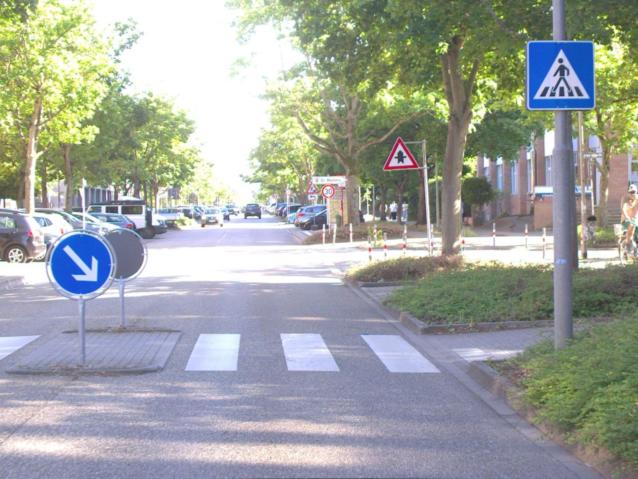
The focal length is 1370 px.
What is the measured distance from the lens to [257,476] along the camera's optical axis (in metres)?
8.03

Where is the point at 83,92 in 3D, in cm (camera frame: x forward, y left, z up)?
(4805, 826, 515)

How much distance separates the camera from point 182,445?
9088mm

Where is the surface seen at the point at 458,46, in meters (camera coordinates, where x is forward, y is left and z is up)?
(26.79, -2.74, 3.77)

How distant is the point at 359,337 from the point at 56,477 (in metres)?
9.29

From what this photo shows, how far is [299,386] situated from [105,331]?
221 inches

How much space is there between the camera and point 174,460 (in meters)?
8.59

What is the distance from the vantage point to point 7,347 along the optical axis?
15630mm

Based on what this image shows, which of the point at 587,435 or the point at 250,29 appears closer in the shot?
the point at 587,435

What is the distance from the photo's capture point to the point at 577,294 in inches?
710

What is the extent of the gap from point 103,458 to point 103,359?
191 inches

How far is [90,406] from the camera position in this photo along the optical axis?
427 inches

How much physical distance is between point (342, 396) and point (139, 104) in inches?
2014

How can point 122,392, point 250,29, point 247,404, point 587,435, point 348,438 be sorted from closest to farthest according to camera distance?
point 587,435
point 348,438
point 247,404
point 122,392
point 250,29

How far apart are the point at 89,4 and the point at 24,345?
33.3 metres

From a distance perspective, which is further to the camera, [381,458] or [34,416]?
[34,416]

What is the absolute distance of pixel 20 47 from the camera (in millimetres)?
48912

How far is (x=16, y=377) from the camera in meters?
12.7

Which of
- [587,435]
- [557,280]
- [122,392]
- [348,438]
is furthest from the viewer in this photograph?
[557,280]

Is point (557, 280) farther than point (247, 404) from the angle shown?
Yes

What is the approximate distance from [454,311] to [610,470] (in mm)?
10358

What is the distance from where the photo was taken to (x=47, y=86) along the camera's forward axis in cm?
4853

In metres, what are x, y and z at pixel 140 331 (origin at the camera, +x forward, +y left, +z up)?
(17.20, 2.25, -1.15)
